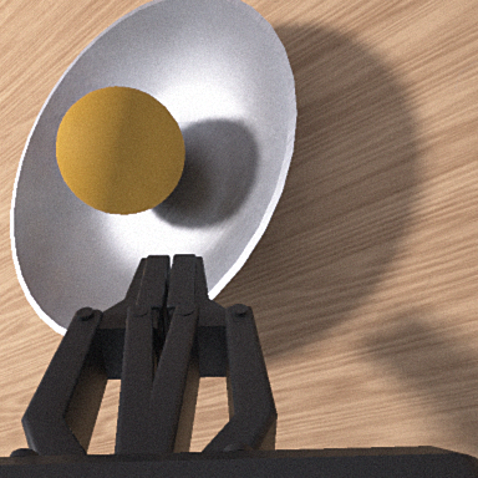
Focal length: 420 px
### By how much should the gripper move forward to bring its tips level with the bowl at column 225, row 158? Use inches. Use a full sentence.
In the gripper's forward direction, the gap from the tips to the bowl at column 225, row 158 measures 3.7 inches.

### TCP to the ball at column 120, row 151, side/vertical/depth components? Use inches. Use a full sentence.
The move that takes the tool tip to the ball at column 120, row 151, in its own frame, is 1.1 inches to the left, 1.2 inches up and 2.4 inches forward.

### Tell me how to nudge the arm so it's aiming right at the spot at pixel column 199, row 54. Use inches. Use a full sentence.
Pointing the fingers straight at the spot at pixel column 199, row 54 calls for a shift of 0.4 inches to the right and 2.7 inches up.

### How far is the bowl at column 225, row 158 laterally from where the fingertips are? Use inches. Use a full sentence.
Relative to the jaws, the side-to-side position of the bowl at column 225, row 158 is 0.9 inches to the right.

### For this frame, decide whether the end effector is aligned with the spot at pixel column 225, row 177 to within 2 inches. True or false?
true

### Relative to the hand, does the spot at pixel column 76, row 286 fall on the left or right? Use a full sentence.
The side of the gripper that the spot at pixel column 76, row 286 is on is the left.

